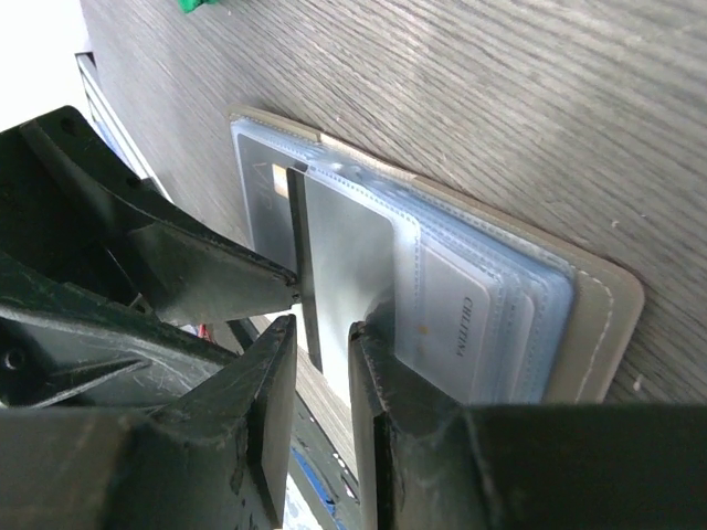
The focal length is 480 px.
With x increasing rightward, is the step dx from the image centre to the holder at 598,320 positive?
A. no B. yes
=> B
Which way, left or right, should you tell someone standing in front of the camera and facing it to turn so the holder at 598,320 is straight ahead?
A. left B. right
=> A
